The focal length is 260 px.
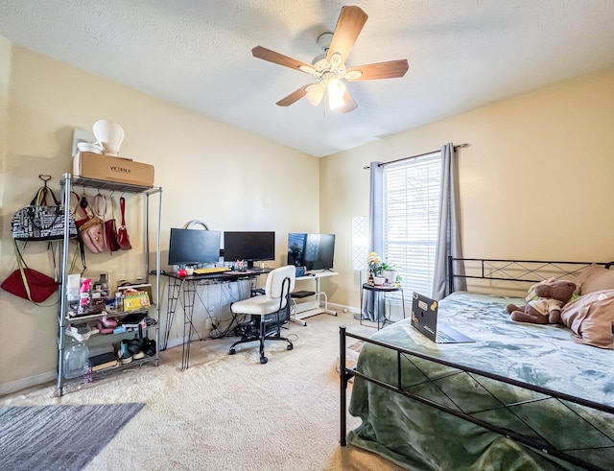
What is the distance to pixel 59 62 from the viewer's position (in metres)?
2.34

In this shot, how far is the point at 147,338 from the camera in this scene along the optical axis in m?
2.65

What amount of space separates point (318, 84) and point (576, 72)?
2.50 m

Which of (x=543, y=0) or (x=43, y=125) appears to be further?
(x=43, y=125)

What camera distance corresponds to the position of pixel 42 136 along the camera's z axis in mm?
2248

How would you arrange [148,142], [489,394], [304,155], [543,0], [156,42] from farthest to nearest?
[304,155] → [148,142] → [156,42] → [543,0] → [489,394]

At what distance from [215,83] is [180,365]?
2806 millimetres

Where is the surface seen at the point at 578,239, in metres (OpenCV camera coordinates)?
(2.65, 0.04, 2.56)

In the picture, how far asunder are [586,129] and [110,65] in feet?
14.9

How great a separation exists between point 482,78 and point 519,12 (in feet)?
2.53

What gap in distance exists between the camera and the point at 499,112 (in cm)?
301

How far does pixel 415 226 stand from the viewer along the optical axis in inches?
148

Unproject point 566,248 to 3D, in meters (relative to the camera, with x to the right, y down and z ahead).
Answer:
(2.59, 0.13, 2.62)

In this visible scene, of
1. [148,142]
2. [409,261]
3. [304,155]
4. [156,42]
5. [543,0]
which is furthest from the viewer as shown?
[304,155]

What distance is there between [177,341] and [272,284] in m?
1.40

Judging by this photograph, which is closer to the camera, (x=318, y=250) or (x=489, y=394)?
(x=489, y=394)

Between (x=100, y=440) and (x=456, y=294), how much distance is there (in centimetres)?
323

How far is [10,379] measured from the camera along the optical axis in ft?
6.81

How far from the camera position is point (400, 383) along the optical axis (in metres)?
1.30

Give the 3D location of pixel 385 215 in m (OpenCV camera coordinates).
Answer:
(1.21, -0.31, 4.06)

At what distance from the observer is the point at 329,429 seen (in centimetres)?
166

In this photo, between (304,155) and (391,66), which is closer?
(391,66)

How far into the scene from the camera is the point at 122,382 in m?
2.22
